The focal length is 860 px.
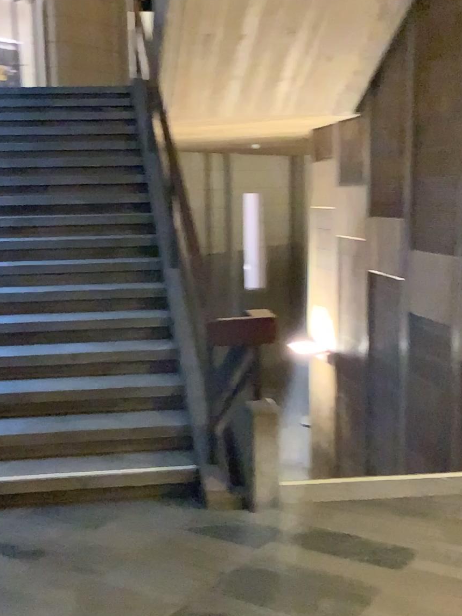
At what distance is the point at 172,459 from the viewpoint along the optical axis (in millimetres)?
4527

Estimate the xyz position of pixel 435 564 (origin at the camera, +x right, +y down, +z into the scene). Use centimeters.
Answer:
(83, 105, 350)

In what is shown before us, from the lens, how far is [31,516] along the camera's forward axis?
13.4ft

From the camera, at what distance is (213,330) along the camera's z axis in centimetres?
417

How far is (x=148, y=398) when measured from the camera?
4.93m

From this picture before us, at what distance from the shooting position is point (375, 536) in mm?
3798

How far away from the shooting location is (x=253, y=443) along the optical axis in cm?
417

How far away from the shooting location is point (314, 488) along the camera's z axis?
4478 millimetres

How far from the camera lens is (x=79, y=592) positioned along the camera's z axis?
327 centimetres

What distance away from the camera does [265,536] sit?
3829 millimetres
